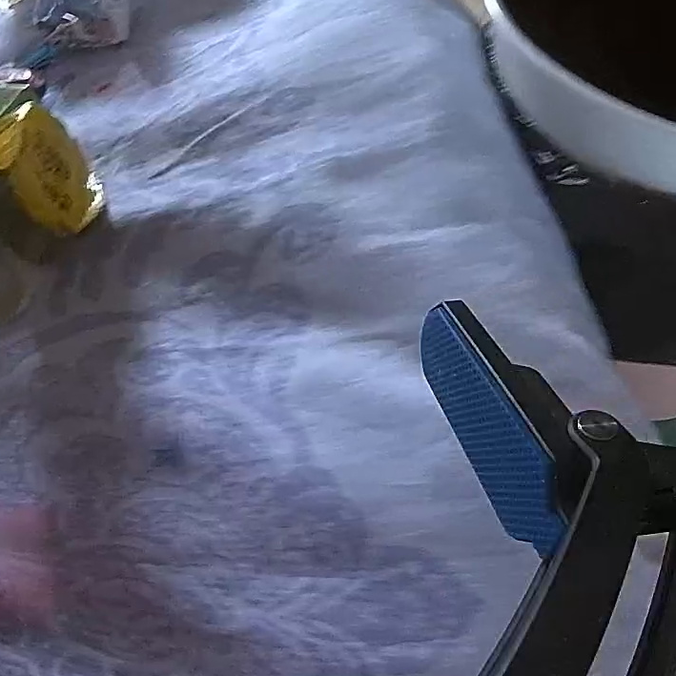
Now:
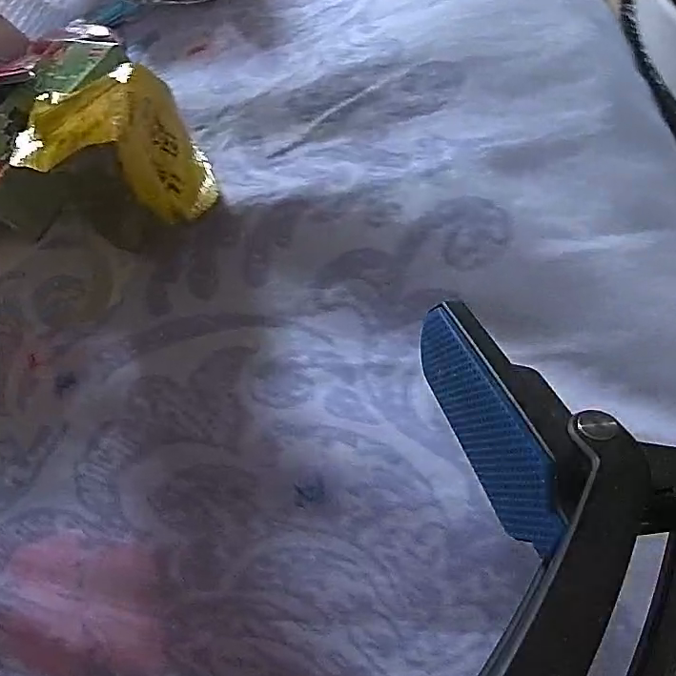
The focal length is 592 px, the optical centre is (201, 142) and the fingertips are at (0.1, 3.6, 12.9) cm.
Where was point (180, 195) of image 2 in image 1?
[69, 212]
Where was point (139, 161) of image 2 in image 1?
[30, 185]
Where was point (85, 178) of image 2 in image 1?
out of view
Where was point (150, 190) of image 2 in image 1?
[40, 208]
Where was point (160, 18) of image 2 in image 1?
[76, 60]
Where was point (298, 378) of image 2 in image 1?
[163, 360]
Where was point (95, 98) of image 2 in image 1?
out of view
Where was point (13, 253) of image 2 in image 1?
out of view
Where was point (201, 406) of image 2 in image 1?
[86, 386]
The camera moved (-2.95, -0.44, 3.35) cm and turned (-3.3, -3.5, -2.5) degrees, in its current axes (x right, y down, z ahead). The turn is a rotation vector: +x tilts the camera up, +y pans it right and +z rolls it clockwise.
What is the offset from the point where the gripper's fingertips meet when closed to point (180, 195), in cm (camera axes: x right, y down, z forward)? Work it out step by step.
Same point in image 1: (69, 212)
Lens distortion: small
Without the rotation = (69, 212) rotated by (3.3, 3.5, 2.5) degrees = (105, 172)
Disparity in x = 105 - 180 = -75 px
Pixels from centre = 105 - 201 = -96 px
Depth = (focal length × move right - pixels from centre × move ahead) / disparity = (592 × (-2.95) - (-96) × 3.35) / (-75) = (-1746.4 - (-321.6)) / (-75) = -1424.8 / (-75) = 19.0 cm
Right of the camera = (x - centre x) × depth / focal length = (180 - 201) × 19.0 / 592 = -0.7 cm
Down from the camera = (y - centre y) × depth / focal length = (195 - 142) × 19.0 / 592 = 1.7 cm
Offset = (right, down, depth) - fingertips = (-0.7, 1.7, 19.0) - (0.1, 3.6, 12.9) = (-0.8, -1.9, 6.1) cm
Is that point where the fingertips would close? no
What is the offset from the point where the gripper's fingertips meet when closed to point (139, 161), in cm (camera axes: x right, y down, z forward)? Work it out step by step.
Same point in image 1: (30, 185)
Lens distortion: too large to triangulate
Depth by eye ≈ 18.4 cm
Right of the camera = (x - centre x) × depth / focal length = (139 - 201) × 18.4 / 592 = -1.9 cm
Down from the camera = (y - centre y) × depth / focal length = (161 - 142) × 18.4 / 592 = 0.6 cm
Offset = (right, down, depth) - fingertips = (-1.9, 0.6, 18.4) - (0.1, 3.6, 12.9) = (-2.0, -3.0, 5.5) cm
Is that point where the fingertips would close? no
